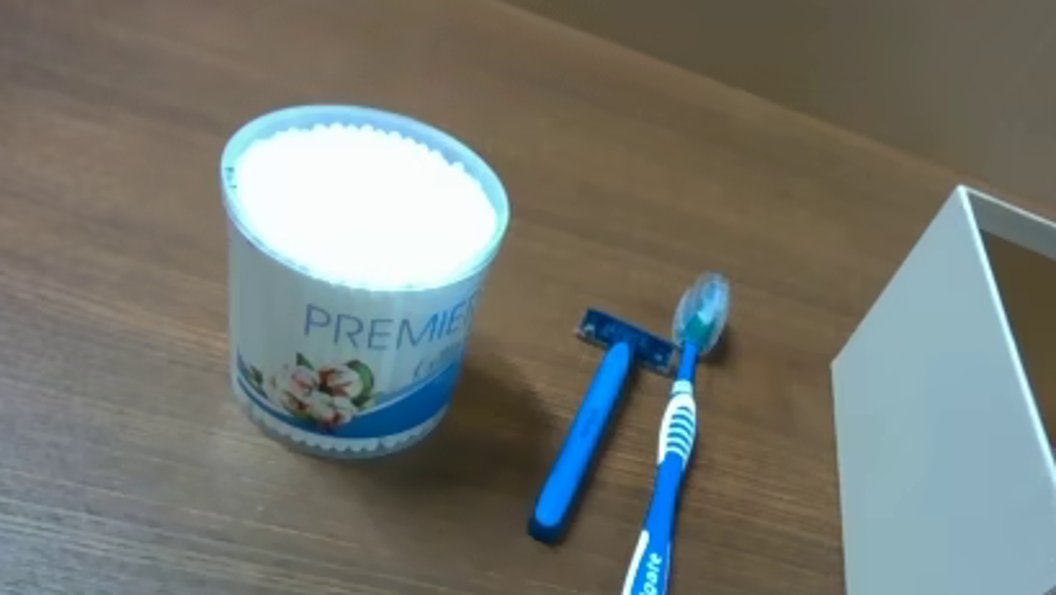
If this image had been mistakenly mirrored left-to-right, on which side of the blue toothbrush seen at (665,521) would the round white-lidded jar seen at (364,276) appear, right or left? right
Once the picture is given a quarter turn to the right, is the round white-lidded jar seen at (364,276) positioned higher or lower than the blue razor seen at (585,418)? higher
